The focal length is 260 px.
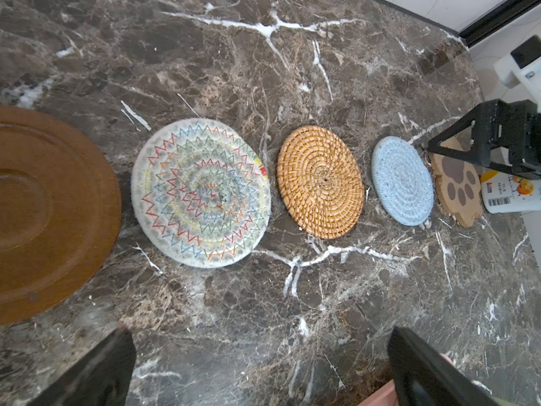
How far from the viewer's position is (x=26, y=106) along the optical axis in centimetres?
15.1

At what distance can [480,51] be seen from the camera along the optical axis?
1.869ft

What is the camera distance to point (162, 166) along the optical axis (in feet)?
0.586

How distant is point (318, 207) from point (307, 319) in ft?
0.301

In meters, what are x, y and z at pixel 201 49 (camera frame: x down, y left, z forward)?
(-0.124, 0.060, 0.219)

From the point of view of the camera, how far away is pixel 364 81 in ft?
1.078

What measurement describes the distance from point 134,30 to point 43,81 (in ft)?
0.244

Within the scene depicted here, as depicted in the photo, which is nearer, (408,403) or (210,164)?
(408,403)

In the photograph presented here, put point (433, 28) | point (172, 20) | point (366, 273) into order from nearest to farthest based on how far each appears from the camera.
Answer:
1. point (172, 20)
2. point (366, 273)
3. point (433, 28)

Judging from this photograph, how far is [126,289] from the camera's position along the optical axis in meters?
0.161

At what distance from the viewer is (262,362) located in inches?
7.70

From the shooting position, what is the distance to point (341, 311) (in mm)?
242

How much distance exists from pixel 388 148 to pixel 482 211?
22.8 centimetres

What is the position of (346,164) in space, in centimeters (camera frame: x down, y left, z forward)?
(-3.8, -8.0, 27.5)

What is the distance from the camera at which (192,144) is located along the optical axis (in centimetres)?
19.3

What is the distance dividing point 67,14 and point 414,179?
369mm

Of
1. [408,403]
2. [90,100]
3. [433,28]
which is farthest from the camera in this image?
[433,28]

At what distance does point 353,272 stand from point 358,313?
0.116 feet

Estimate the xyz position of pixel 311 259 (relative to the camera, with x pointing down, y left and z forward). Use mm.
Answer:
(48, -37, 236)

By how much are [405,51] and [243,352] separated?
1.444ft

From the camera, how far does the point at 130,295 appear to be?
0.161 metres

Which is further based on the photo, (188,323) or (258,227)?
(258,227)
